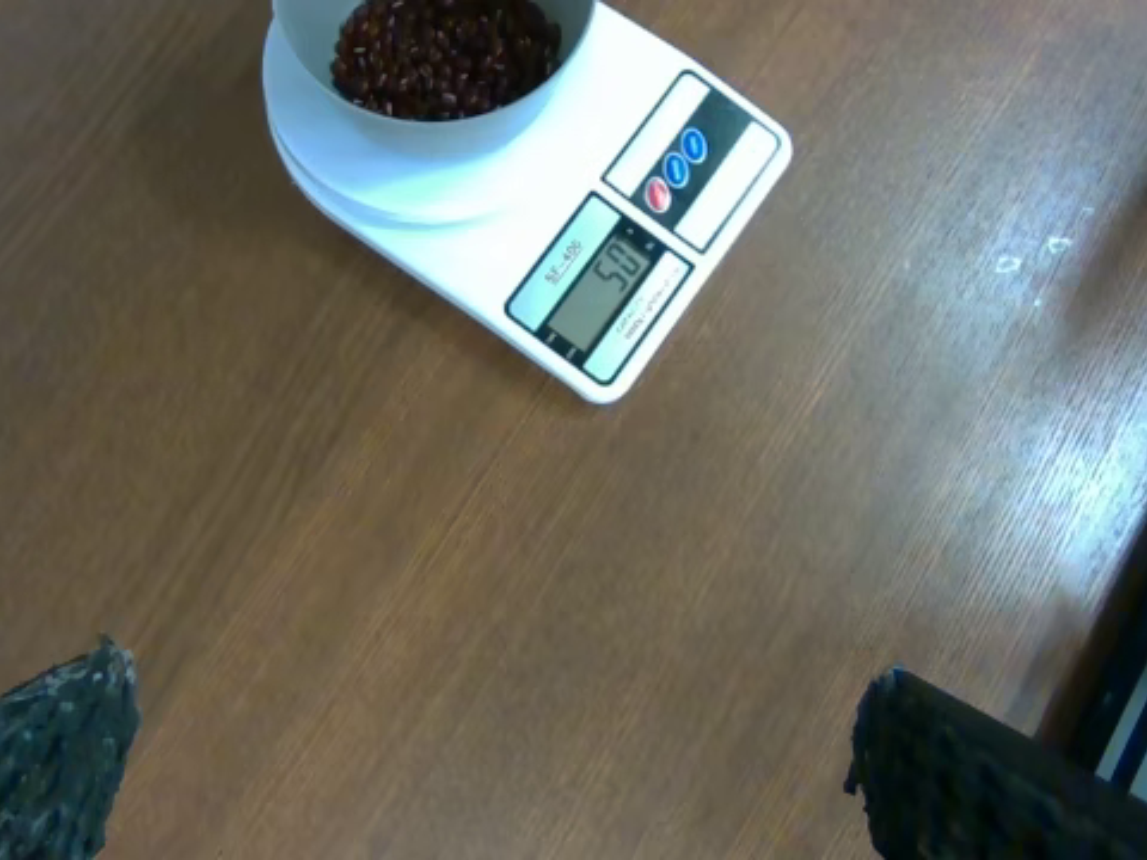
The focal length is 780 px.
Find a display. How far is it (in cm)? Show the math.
Position in the image: (610, 278)
Edges: (566, 337), (634, 247)
Size in the image = sqrt((634 - 566)^2 + (337 - 247)^2) = 113 px
Actual size: about 5.0 cm
Depth = focal length * actual size / size in the image = 780 * 5.0 / 113 = 34.5 cm
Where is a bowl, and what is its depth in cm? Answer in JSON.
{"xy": [462, 132], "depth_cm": 28.5}
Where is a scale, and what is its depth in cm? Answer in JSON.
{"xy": [567, 230], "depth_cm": 33.1}
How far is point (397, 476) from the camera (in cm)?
33.4
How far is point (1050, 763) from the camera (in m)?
0.070
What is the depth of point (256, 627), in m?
0.322
